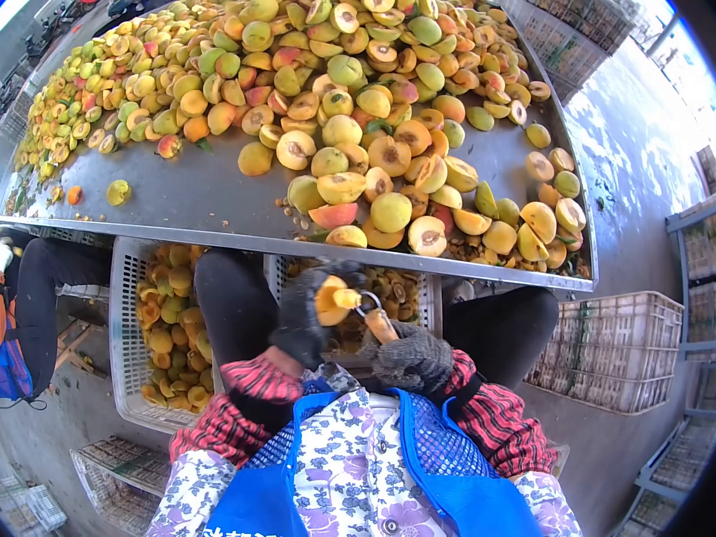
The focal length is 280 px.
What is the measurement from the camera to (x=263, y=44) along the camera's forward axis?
365 mm

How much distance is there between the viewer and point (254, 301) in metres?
0.380

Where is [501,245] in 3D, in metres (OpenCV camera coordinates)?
(0.230, -0.035, 0.398)

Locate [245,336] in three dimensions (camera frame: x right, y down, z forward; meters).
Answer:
(-0.161, 0.100, 0.369)

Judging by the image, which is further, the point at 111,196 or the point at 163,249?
the point at 163,249

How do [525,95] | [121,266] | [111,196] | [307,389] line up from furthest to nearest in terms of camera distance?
[121,266], [525,95], [111,196], [307,389]

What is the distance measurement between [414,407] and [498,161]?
48.5cm

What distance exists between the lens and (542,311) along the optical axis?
1.236 feet

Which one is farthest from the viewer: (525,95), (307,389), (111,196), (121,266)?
(121,266)

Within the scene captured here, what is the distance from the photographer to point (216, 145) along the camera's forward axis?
46.0cm

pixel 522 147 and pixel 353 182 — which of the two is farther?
pixel 522 147

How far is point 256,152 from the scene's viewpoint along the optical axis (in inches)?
16.69

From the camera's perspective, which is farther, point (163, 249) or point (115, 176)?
point (163, 249)

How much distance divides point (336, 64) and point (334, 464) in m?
0.575

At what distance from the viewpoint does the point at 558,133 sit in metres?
0.492

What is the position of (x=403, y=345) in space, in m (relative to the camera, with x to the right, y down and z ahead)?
(0.050, 0.084, 0.291)

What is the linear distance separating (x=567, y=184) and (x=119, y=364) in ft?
3.779

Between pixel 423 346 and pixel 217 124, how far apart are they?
0.521 metres

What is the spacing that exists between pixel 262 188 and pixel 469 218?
13.73 inches

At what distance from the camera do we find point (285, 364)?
11.70 inches

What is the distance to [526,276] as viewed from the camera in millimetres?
390

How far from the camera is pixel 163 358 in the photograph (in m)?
0.609

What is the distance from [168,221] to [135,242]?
33.4 cm
